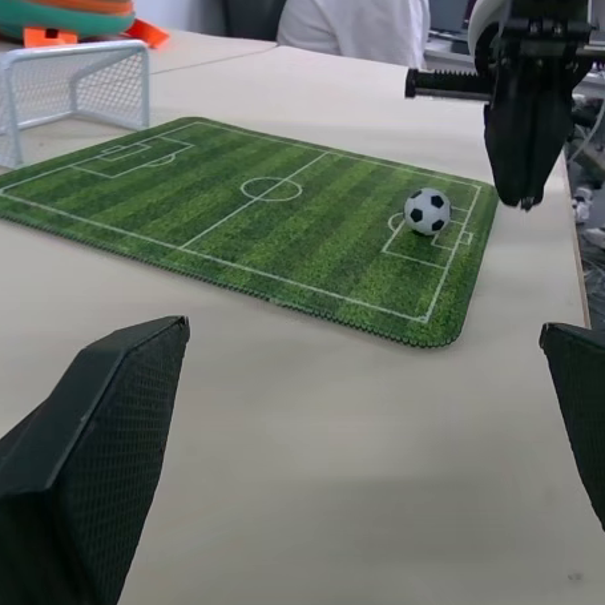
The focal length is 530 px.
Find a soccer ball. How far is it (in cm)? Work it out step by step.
Pixel: (427, 206)
Endpoints: (410, 228), (443, 195)
Span in pixels = √((443 - 410)² + (228 - 195)²) = 47 px
Physical span ≈ 2.2 cm
Distance = focal length × physical span / span in pixels = 530 × 2.2 / 47 = 24.8 cm
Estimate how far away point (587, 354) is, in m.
0.086
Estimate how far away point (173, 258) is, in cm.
21.5
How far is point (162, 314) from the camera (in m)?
0.185
